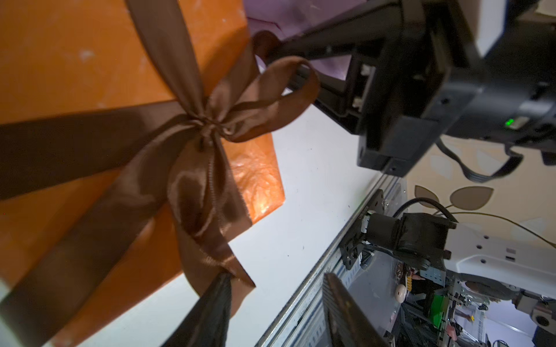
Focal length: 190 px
Q1. How would you describe where the brown ribbon bow seen at 207,126 is, relative to the fingers, on all three gripper axes (centimeters)? Round it.
A1. 4 cm to the left, 6 cm up and 4 cm forward, relative to the hand.

